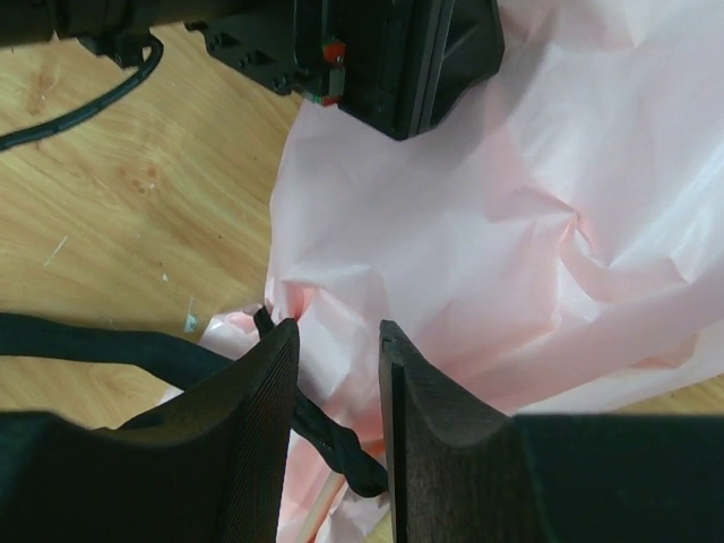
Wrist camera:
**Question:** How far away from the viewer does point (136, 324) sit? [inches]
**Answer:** 10.2 in.

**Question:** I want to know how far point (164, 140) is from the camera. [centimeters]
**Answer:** 26.4 cm.

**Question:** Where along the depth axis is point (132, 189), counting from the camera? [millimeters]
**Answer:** 265 mm.

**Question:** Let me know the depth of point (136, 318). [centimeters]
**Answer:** 26.0 cm.

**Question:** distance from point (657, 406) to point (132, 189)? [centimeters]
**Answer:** 28.0 cm.

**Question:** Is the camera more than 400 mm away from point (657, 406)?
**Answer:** Nope.

